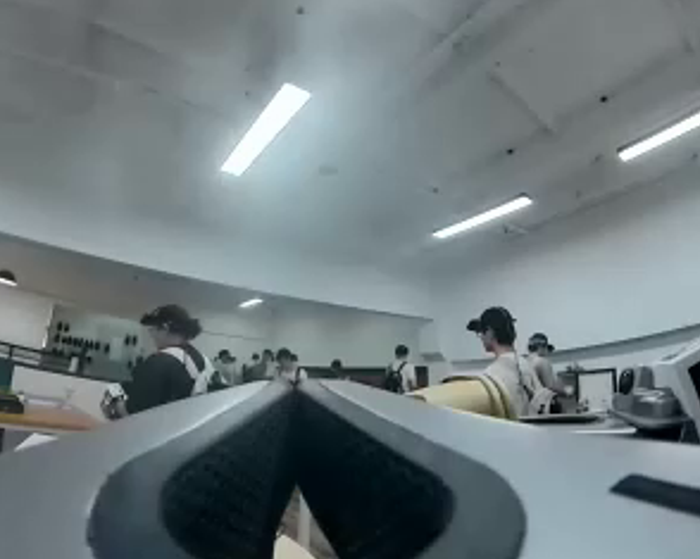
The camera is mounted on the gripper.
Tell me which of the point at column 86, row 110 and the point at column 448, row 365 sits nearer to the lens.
the point at column 86, row 110
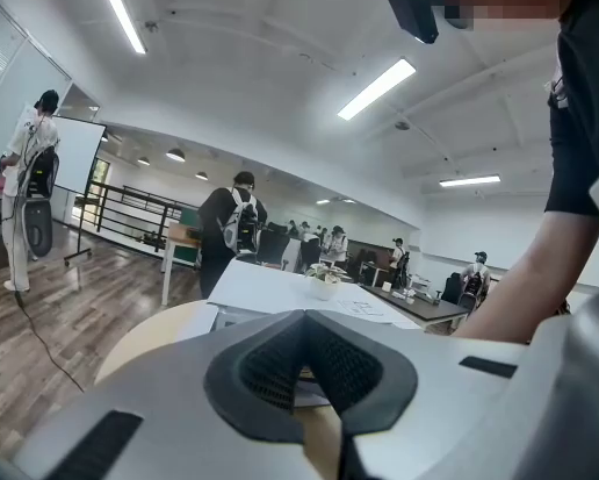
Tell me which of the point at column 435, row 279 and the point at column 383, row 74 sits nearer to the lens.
the point at column 383, row 74
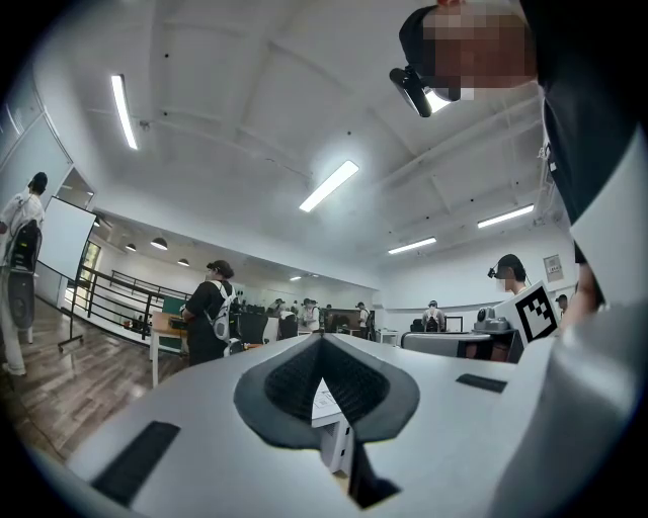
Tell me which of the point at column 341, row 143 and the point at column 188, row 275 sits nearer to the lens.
the point at column 341, row 143
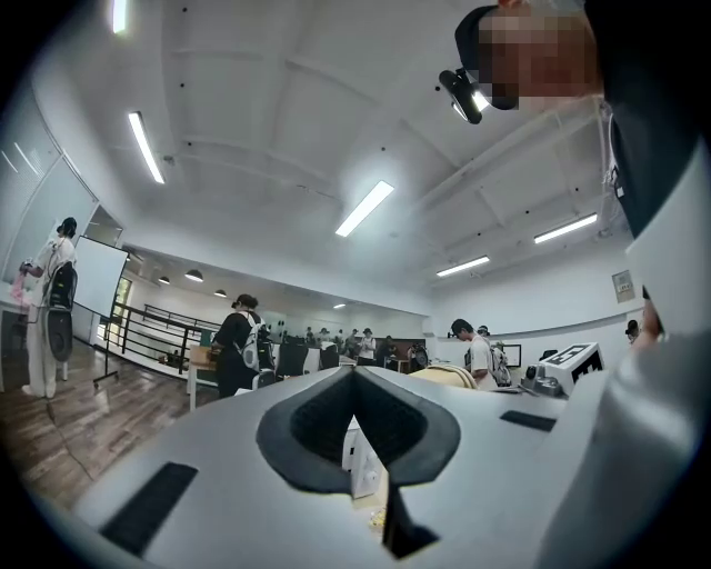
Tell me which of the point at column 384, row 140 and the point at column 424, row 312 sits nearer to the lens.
the point at column 384, row 140
